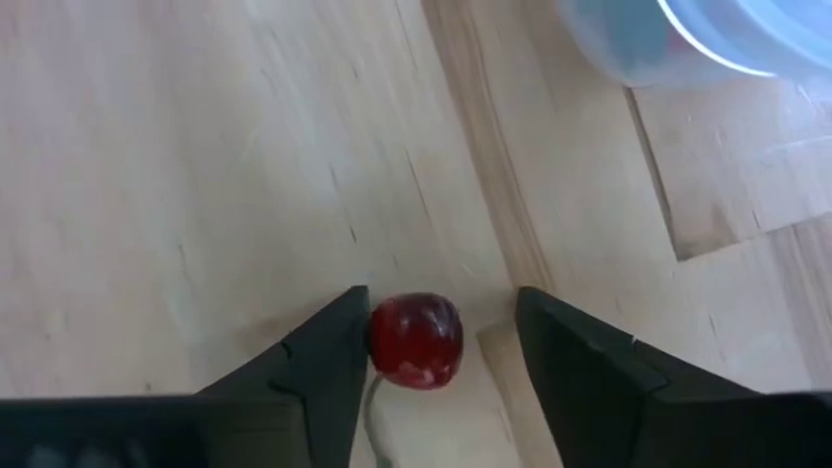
The red cherry measures 22 mm across.
From the lens, the red cherry is about 96 mm away.
